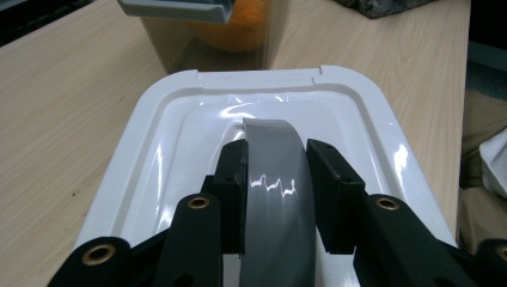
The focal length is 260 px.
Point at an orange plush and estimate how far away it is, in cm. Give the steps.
Position in the image: (234, 37)
Opposite edges: (193, 26), (264, 26)
Size in the image = 264 - 193 = 71 px
Actual size ≈ 6.7 cm
Depth = focal length * actual size / size in the image = 260 * 6.7 / 71 = 24.5 cm
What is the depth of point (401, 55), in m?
0.335
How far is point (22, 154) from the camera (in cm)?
25.3
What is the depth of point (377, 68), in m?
0.319
